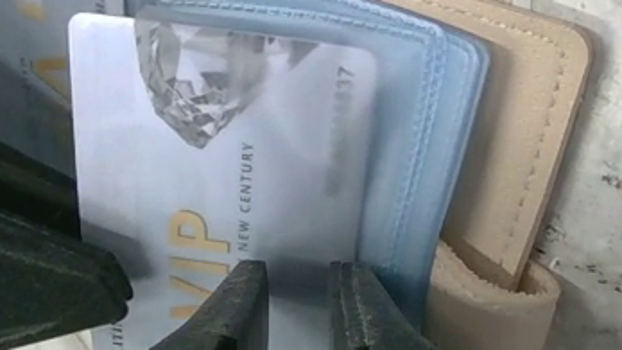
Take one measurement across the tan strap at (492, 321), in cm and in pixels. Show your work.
True span ≈ 2.1 cm
Opposite edges: (427, 300), (545, 339)
Apparent span = sqrt((545 - 427)^2 + (339 - 300)^2) = 124 px
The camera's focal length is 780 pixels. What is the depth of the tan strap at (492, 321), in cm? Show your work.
Depth = focal length * true span / apparent span = 780 * 2.1 / 124 = 13.2 cm
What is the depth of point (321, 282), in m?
0.156
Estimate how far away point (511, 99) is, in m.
0.129
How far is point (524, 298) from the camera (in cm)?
13.2
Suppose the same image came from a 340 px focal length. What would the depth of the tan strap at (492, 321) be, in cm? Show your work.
Depth = focal length * true span / apparent span = 340 * 2.1 / 124 = 5.8 cm
